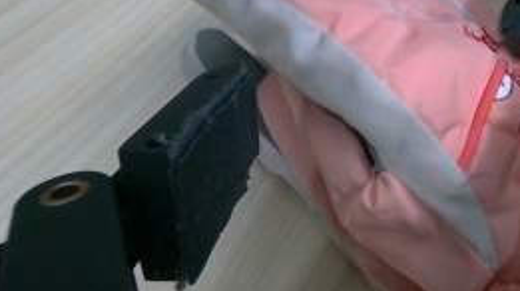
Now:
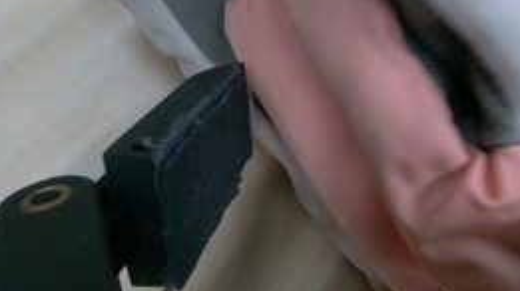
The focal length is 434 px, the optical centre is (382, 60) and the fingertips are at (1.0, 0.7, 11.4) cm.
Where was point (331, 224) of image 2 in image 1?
[324, 223]
